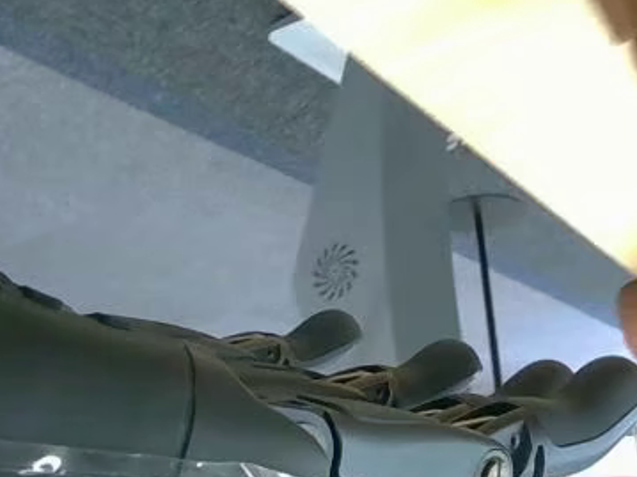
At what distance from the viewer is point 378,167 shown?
4.058 feet

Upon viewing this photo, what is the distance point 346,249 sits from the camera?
48.69 inches

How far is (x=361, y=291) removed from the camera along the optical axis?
3.910ft

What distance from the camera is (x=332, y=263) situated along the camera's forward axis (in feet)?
4.089

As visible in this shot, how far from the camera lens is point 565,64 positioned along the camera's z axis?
12.05 inches

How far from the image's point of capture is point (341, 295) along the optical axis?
47.98 inches
